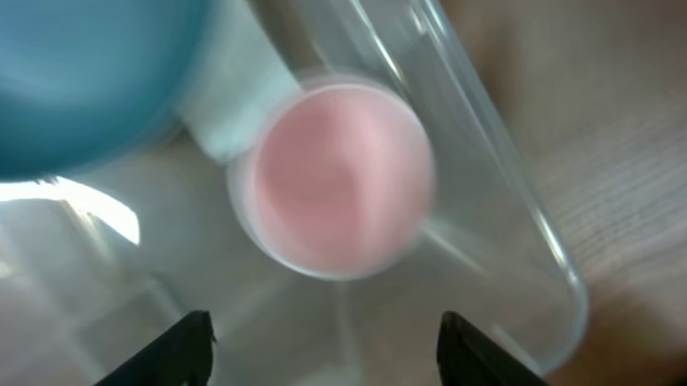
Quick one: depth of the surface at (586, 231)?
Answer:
29.2 centimeters.
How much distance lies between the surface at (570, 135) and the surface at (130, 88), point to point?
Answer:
27.9 centimeters.
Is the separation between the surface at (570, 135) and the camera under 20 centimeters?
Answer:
Nope.
